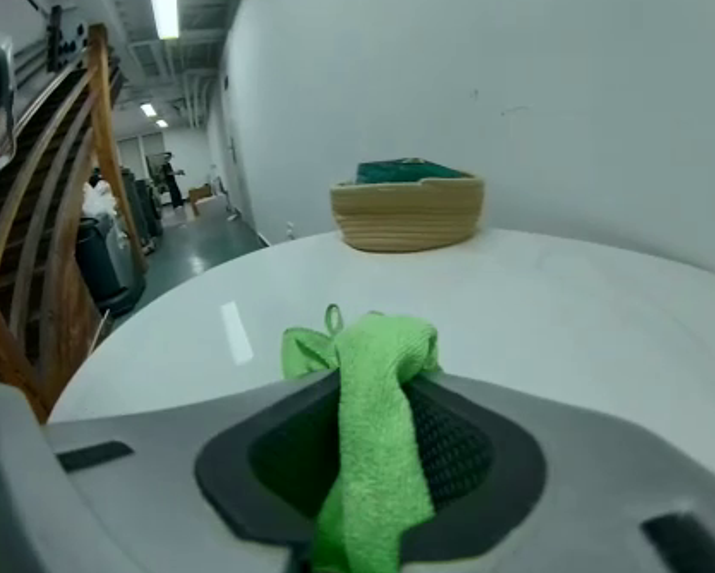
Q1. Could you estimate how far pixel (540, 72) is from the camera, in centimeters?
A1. The camera is 24.8 cm from pixel (540, 72).

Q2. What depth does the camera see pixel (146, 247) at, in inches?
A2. Close to 100.3 in.

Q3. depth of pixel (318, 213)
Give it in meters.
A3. Approximately 1.121 m.

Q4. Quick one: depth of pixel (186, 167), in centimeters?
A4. Close to 381.0 cm.

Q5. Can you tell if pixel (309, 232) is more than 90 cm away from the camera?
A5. Yes

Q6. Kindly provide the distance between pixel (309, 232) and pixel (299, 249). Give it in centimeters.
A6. Somewhere around 96.0 cm.

